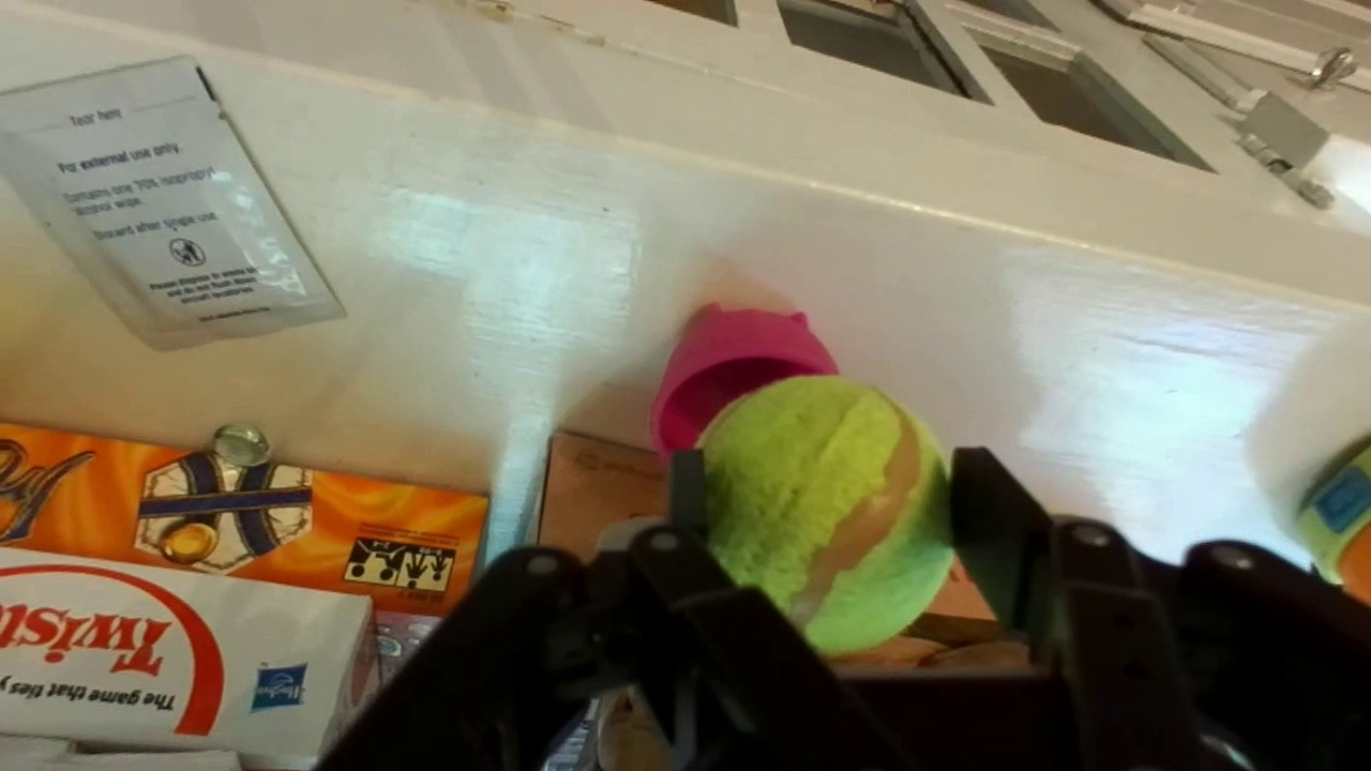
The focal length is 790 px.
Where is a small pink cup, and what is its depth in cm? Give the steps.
Pixel: (751, 339)
Endpoints: (654, 398), (808, 320)
Span in the image = sqrt((808 - 654)^2 + (398 - 320)^2) = 173 px
Real span: about 5.0 cm
Distance from the camera = focal length * real span / span in the image = 790 * 5.0 / 173 = 22.8 cm
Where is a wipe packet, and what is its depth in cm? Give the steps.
Pixel: (171, 213)
Endpoints: (72, 75), (230, 338)
Span in the image = sqrt((230 - 72)^2 + (338 - 75)^2) = 307 px
Real span: about 7.9 cm
Distance from the camera = focal length * real span / span in the image = 790 * 7.9 / 307 = 20.3 cm
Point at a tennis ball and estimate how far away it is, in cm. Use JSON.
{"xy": [818, 525], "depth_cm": 15.3}
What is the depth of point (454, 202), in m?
0.21
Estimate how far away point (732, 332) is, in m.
0.22
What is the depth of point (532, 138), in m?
0.20
